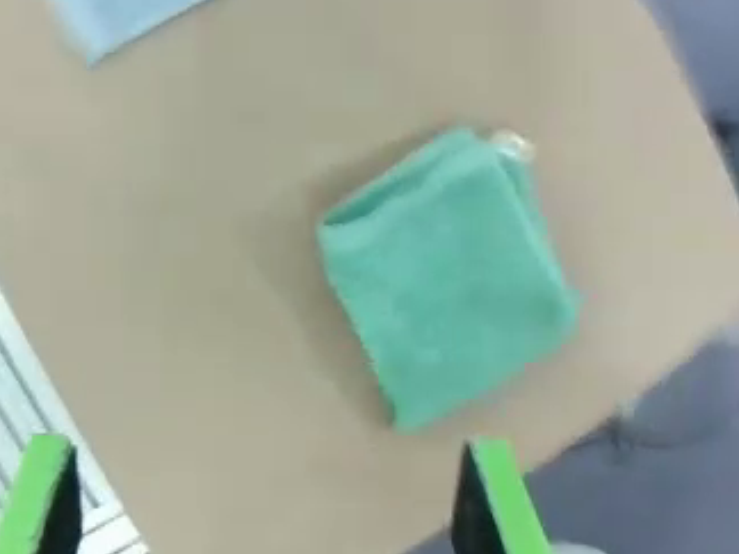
- I need to know: is pixel (x=201, y=436) nearer the camera than pixel (x=705, y=35) is?
(1) No
(2) Yes
- (2)
- So how far away from us is pixel (x=368, y=261) in this picture?
(1) 0.574 m
(2) 1.139 m
(3) 0.289 m
- (1)
- How far off is pixel (x=5, y=313) from whoever took this picture?
(1) 0.670 m
(2) 0.314 m
- (1)
- Give me the depth of pixel (x=575, y=450).
(1) 2.401 m
(2) 1.691 m
(3) 1.191 m
(4) 0.838 m
- (2)
- Work out how far pixel (x=320, y=463) is from the camera's viewpoint.
(1) 2.926 m
(2) 1.739 m
(3) 1.034 m
(4) 0.615 m
- (4)
- Depth to pixel (x=486, y=427), please.
(1) 0.658 m
(2) 1.016 m
- (1)
- Report the point-to-point distance between pixel (x=368, y=261) and pixel (x=575, y=450).
(1) 0.380 m
(2) 2.289 m
(3) 1.258 m
(4) 0.691 m
- (3)
- Say how far pixel (x=705, y=35) is from pixel (x=320, y=463).
(1) 2.601 m
(2) 1.614 m
(3) 6.754 m
(4) 4.191 m
- (2)
